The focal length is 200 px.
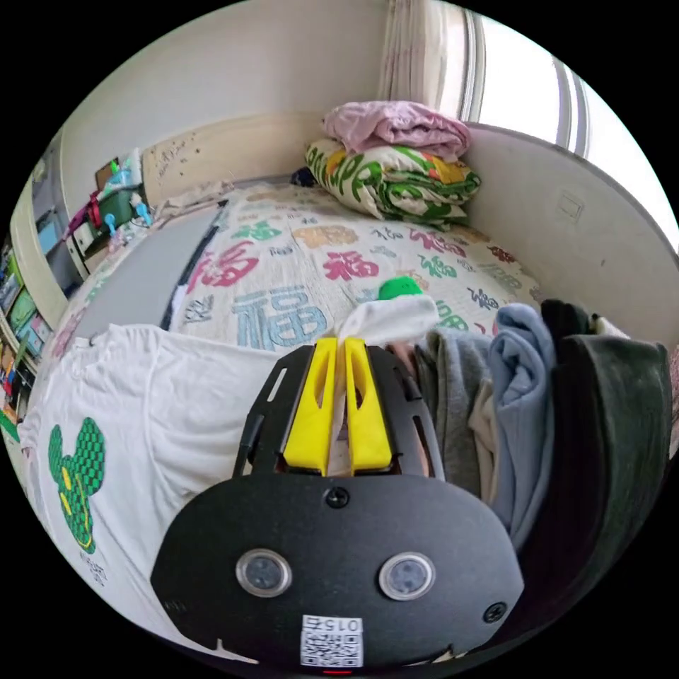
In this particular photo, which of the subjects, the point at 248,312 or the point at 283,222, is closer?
the point at 248,312

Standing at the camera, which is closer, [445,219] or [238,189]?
[445,219]

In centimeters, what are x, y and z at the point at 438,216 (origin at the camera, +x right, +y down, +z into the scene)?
(56.7, -70.8, 87.5)

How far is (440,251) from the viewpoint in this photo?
68.7 centimetres

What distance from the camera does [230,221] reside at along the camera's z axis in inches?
28.91

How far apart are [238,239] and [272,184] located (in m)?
1.704

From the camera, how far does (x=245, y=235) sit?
592 millimetres

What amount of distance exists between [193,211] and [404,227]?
146.6 cm

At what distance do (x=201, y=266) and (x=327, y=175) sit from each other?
1.016m

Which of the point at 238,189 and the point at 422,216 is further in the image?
the point at 238,189

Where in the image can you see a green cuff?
(400, 288)

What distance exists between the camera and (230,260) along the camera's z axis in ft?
1.521

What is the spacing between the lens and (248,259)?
468 mm

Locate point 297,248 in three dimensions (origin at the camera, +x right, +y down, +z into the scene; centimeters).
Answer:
(-10.8, -27.4, 52.2)

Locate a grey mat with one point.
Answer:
(134, 283)

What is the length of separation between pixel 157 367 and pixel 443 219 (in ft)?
4.413

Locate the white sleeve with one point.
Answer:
[389, 322]

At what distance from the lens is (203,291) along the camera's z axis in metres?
0.371

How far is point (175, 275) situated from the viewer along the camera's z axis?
16.07 inches

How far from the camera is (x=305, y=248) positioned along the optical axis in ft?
1.719
